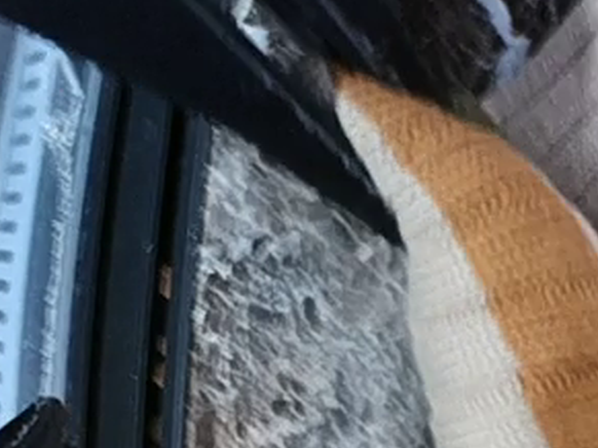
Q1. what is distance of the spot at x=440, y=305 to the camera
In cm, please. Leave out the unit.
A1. 8.6

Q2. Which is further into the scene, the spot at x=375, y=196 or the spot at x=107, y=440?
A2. spot at x=107, y=440

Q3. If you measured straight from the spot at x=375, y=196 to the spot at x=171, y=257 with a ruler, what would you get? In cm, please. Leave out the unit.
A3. 10.7

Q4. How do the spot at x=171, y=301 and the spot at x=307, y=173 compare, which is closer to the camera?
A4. spot at x=307, y=173

